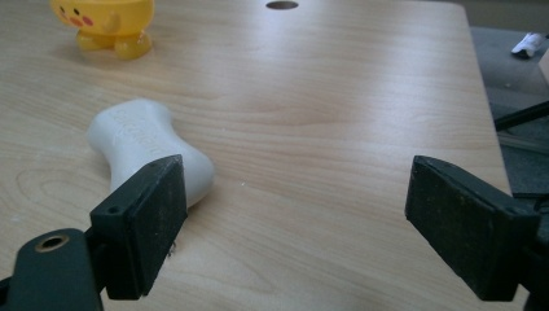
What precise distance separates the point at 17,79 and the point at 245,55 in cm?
22.5

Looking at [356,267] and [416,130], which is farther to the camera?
[416,130]

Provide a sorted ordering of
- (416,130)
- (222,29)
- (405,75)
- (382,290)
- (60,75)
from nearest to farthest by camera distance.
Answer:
(382,290), (416,130), (405,75), (60,75), (222,29)

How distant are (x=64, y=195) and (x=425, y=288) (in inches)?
7.57

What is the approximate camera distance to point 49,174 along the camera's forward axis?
0.174 metres

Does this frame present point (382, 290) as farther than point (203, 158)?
No

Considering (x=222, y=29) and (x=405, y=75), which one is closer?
(x=405, y=75)

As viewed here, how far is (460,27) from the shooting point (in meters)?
0.328

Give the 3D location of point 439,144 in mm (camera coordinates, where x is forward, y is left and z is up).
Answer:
(181, -107, 7)

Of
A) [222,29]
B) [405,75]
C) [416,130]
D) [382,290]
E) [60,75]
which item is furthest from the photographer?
[222,29]

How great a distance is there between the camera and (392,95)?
0.743 ft

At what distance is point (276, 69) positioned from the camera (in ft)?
0.880

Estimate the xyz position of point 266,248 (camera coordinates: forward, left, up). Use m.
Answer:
(0.132, 0.004, -0.044)

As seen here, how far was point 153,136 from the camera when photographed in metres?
0.149

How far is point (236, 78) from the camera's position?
25.7 centimetres

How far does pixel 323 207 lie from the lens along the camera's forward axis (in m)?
0.148

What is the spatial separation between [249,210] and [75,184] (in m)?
0.107

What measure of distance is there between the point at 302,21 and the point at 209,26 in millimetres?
122

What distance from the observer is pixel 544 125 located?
1.077 metres

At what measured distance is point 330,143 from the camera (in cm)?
18.6

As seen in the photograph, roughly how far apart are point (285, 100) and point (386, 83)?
0.089 meters

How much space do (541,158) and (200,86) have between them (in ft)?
4.073

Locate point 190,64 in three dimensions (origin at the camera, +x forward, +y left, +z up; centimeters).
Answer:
(28.4, 8.4, 9.2)
